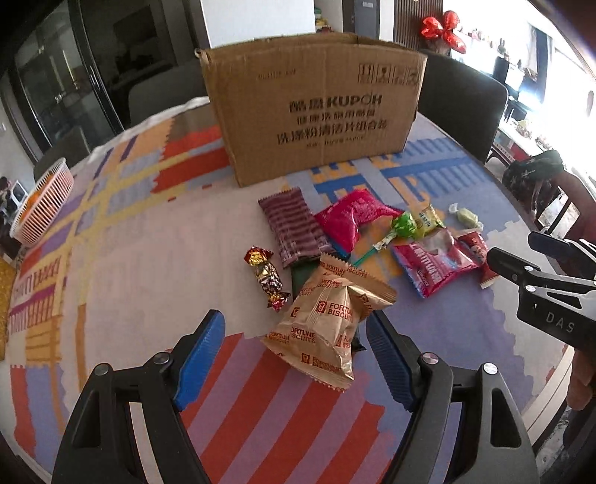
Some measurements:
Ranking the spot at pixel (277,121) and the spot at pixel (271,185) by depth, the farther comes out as the spot at pixel (271,185).
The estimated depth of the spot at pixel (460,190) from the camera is 24 cm.
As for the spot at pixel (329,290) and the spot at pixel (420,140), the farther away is the spot at pixel (420,140).
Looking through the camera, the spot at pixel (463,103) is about 45 cm away.
